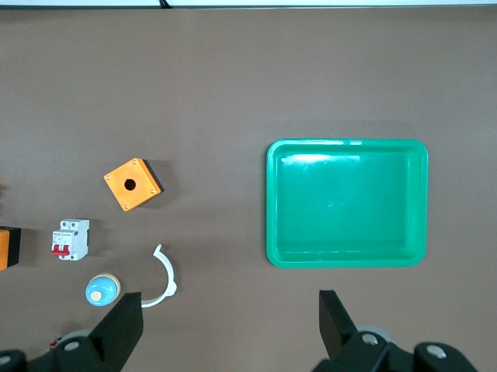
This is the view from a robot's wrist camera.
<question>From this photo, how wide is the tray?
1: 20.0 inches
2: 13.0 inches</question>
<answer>2</answer>
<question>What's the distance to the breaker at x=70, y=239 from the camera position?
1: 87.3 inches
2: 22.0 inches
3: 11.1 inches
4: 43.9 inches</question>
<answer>2</answer>
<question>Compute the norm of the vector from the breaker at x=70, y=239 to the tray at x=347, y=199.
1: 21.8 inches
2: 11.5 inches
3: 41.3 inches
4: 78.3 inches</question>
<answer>1</answer>
